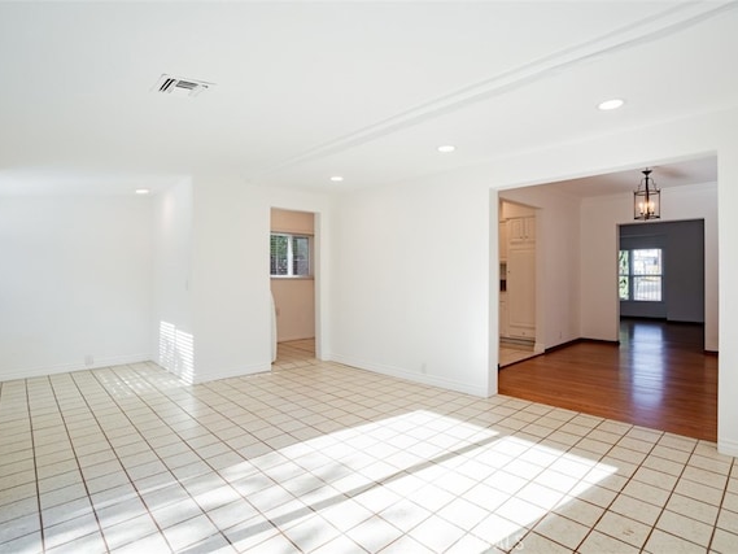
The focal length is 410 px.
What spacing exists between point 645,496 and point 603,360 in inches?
154

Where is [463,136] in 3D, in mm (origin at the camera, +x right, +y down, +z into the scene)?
(771, -1135, 3301)

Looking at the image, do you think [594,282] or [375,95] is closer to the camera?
[375,95]

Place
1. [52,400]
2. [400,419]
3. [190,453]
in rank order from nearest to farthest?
[190,453] < [400,419] < [52,400]

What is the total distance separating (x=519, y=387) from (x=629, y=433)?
139 centimetres

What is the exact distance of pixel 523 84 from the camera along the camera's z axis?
2.33 meters

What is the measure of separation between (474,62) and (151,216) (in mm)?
5424

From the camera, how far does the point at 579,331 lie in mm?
7284

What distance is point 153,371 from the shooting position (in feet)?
17.8

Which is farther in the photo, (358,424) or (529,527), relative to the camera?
(358,424)

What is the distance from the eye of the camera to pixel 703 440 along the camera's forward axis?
116 inches

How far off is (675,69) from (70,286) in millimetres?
6589

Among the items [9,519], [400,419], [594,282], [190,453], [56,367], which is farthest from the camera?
[594,282]

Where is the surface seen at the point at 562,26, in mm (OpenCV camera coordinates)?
(865, -1118, 1802)

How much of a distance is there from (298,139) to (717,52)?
2769 millimetres

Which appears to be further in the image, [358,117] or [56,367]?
[56,367]

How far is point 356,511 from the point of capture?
2165mm

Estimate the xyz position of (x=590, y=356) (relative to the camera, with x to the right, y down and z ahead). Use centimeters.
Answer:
(330, 117, 599)

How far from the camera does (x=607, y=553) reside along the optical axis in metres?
1.79

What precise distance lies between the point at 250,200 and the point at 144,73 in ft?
9.76

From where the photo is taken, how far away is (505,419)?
11.4 ft

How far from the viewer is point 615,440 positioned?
3.00 meters

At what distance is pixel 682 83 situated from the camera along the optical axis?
7.58ft
